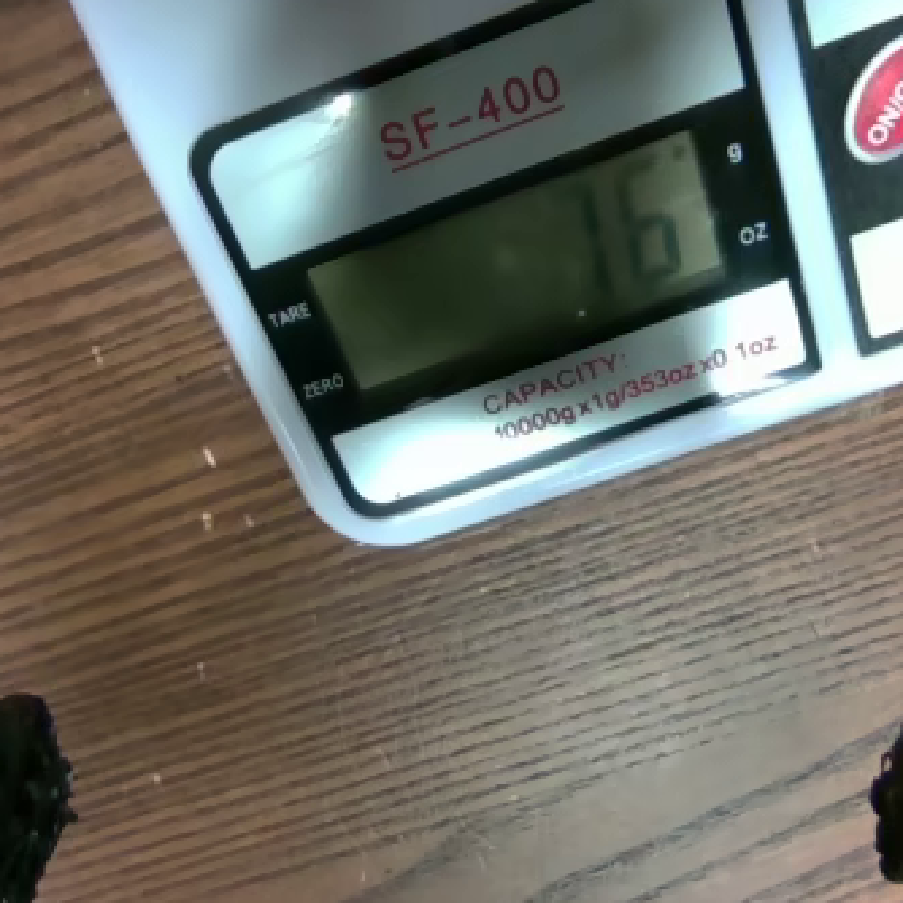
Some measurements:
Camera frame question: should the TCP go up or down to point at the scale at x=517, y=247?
up
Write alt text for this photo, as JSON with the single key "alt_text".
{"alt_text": "Close-up from above of the corner of a white electronic device with a digital display, resting on a brown wood-grain surface."}
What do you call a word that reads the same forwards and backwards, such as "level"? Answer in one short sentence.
It is called a palindrome.
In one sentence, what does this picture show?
A white digital scale with a small display sits on a brown wood-grain surface, with dark gripper tips at the left and right edges.
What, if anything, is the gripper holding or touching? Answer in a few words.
Nothing that can be seen
